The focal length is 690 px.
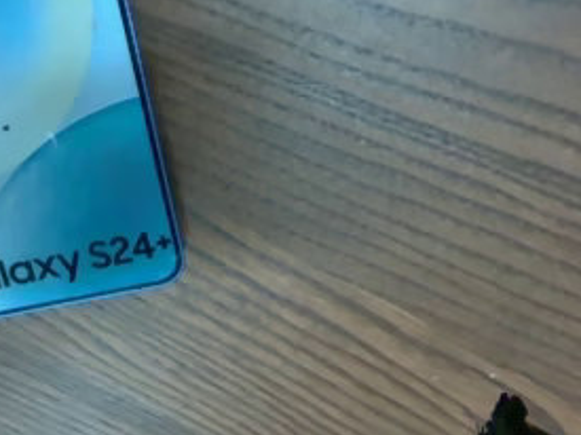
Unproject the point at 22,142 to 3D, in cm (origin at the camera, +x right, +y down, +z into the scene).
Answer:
(-7.3, -2.1, 17.9)

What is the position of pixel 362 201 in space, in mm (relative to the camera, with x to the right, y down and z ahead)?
(20, -5, 213)

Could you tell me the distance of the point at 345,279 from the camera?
0.222 meters

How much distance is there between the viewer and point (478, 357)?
9.49 inches

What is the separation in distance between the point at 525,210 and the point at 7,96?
0.156 m

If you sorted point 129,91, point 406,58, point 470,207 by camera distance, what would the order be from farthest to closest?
point 470,207, point 406,58, point 129,91

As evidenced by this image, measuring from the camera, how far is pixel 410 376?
0.786ft

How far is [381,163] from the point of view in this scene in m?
0.209

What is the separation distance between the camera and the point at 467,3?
0.197 meters

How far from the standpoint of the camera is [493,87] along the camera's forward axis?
0.207m

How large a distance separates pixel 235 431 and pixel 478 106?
0.130 metres

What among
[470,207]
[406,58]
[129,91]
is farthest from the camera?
[470,207]

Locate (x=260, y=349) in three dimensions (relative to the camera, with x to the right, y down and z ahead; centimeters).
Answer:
(-1.0, 4.3, 22.6)

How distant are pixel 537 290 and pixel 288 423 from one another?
91 millimetres

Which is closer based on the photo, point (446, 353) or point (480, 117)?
point (480, 117)

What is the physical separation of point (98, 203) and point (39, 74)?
0.129ft

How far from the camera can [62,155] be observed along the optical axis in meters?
0.182

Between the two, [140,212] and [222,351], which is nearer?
[140,212]

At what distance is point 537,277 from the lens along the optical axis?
0.233 metres

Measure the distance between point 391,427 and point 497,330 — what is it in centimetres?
4.8

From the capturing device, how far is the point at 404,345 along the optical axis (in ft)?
0.769

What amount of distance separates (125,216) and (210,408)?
3.07 inches

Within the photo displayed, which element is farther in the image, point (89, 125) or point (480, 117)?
point (480, 117)
